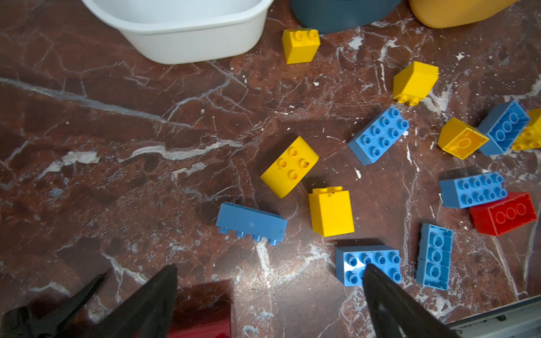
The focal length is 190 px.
- A crop window starts centred on the image; to bring it closer to the blue brick at x=387, y=127, should it slide right or left?
A. left B. right
- B.
- Which direction in the picture, left or right, would the blue brick at x=387, y=127 travel if it were pushed directly away from the gripper?
A. right B. left
- A.
- To move the white tub at x=177, y=31 toward the frame edge it is already nearest, should the wrist yaw right or left?
A. left B. right
- B.
